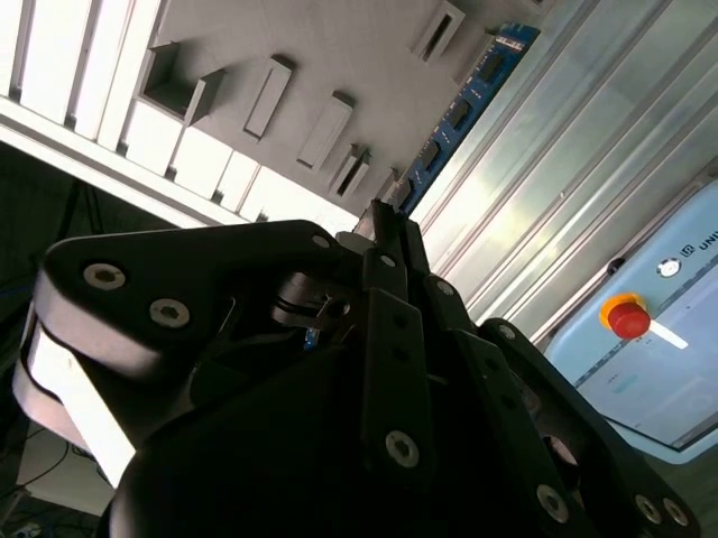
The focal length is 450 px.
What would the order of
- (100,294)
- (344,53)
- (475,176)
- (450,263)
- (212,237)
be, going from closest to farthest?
(100,294) < (212,237) < (344,53) < (475,176) < (450,263)

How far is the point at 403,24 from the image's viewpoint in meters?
0.286

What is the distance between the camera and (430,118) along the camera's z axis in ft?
1.040

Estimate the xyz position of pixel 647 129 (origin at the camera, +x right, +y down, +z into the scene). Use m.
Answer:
(0.213, -0.100, 0.322)

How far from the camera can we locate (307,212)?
36.6 cm

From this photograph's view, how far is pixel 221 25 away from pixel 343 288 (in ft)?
0.838

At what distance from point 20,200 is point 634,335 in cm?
148.0

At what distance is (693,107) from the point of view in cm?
31.3

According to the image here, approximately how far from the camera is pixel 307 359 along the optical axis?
0.085m

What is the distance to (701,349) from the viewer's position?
389 mm

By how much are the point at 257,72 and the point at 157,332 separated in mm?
277

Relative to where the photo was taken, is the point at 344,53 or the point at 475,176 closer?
the point at 344,53

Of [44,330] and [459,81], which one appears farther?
[459,81]

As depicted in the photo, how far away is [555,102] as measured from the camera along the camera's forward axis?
31.3 centimetres

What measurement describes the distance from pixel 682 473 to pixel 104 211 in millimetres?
2478

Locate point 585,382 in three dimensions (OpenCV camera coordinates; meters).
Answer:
(0.211, 0.109, 0.410)

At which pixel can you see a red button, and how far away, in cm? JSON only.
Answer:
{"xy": [627, 317], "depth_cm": 34.7}

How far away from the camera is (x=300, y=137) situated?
1.071 feet

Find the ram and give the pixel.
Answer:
[460,112]
